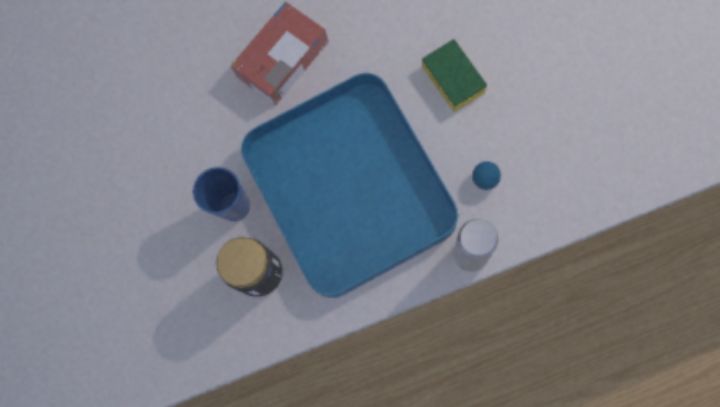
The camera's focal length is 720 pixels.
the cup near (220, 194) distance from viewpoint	107.5 cm.
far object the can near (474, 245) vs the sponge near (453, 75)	The sponge.
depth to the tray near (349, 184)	108.0 cm.
